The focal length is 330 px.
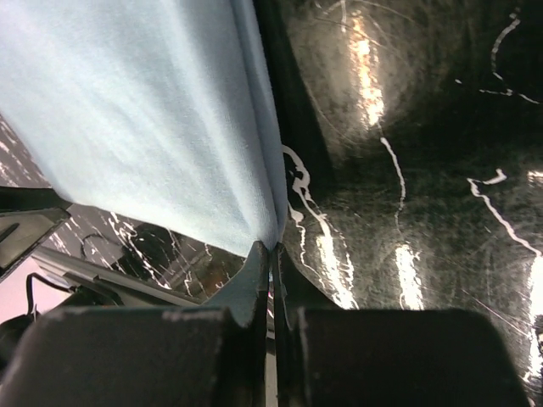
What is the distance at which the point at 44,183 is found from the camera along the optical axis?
1.224 ft

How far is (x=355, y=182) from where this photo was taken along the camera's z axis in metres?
0.135

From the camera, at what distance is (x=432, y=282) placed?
141 mm

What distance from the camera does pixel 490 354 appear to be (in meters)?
0.031

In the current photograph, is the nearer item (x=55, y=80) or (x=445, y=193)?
(x=445, y=193)

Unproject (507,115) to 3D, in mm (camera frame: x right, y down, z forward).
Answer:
(66, -26, 93)

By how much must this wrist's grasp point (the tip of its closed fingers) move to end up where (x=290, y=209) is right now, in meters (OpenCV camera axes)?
(0.010, -0.018, 0.017)

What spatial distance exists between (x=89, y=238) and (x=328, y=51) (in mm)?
384

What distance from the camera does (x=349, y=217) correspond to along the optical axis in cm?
14.8

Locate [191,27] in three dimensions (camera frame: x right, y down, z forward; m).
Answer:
(-0.030, -0.065, 0.119)

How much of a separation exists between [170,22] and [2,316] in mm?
822

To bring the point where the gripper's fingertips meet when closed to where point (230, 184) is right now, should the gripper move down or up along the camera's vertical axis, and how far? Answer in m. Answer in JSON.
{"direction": "up", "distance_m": 0.030}

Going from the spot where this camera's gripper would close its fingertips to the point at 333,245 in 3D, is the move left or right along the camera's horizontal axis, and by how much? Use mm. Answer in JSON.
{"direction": "right", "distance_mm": 30}

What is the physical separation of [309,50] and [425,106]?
0.044 meters

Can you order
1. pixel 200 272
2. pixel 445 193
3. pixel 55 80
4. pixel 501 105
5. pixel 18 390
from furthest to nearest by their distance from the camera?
pixel 200 272
pixel 55 80
pixel 445 193
pixel 501 105
pixel 18 390

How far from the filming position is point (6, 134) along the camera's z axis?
0.353m

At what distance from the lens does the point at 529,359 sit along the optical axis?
0.135 metres

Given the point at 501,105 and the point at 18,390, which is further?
the point at 501,105

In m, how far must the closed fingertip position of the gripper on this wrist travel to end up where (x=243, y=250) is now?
0.025

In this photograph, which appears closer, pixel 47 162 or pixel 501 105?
pixel 501 105

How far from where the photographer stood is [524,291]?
119 millimetres

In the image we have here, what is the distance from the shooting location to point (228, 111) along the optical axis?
0.128 m

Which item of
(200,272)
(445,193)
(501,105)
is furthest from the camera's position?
(200,272)

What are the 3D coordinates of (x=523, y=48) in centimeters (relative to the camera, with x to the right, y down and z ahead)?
(6.3, -4.0, 8.4)

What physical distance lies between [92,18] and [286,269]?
5.77 inches

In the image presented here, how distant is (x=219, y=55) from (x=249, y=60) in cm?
1.1

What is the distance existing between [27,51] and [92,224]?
0.650ft
